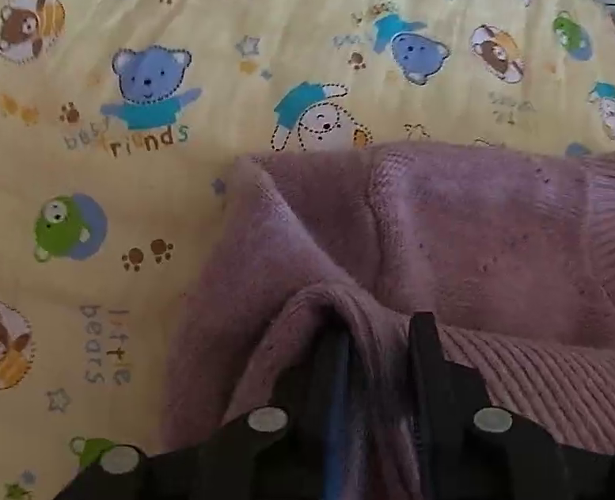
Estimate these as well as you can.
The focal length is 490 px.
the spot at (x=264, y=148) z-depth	16.7 cm.
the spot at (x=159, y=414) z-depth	15.1 cm.
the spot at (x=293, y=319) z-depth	11.5 cm.
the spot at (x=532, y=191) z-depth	17.0 cm.
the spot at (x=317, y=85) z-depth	17.4 cm.
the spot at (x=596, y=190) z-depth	17.7 cm.
